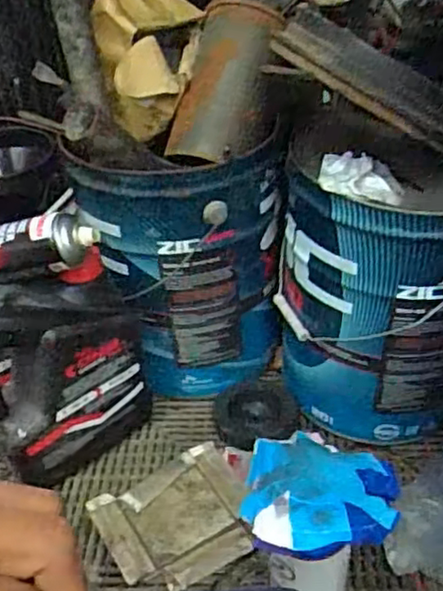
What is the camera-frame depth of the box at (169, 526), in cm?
83.0
